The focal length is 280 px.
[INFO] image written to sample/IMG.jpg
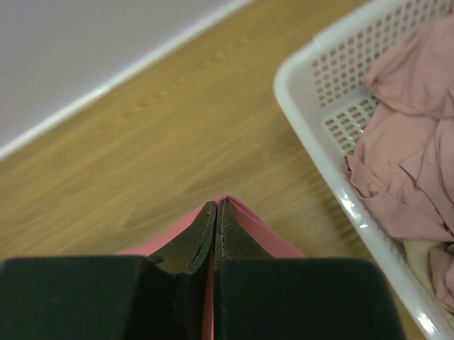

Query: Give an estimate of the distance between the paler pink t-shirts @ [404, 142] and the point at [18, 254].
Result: 589 mm
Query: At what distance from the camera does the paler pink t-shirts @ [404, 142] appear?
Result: 300 mm
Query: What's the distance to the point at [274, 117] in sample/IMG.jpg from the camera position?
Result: 385 mm
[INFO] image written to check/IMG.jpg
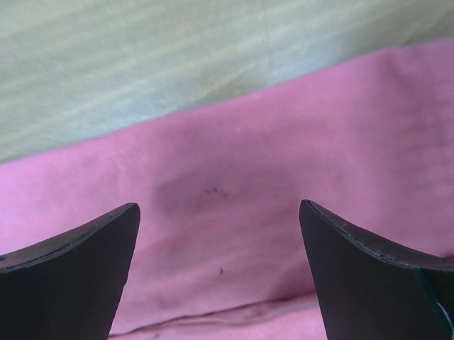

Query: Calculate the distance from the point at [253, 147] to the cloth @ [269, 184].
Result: 25 mm
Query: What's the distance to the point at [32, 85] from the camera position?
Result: 166 mm
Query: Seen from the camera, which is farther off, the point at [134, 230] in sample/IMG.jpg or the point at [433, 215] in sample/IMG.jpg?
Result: The point at [134, 230] in sample/IMG.jpg
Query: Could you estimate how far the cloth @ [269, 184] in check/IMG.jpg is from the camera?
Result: 170 mm
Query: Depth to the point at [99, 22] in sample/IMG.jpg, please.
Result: 402 mm
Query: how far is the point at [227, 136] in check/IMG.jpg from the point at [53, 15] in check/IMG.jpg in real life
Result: 120 mm
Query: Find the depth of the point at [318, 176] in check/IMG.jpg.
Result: 167 mm
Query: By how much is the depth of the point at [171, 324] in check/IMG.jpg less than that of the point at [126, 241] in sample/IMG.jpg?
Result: 214 mm
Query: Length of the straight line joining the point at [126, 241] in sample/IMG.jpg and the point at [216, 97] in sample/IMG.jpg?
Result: 251 mm
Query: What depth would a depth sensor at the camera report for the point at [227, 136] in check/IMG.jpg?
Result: 166 mm
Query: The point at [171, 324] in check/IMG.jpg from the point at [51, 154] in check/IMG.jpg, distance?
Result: 138 mm
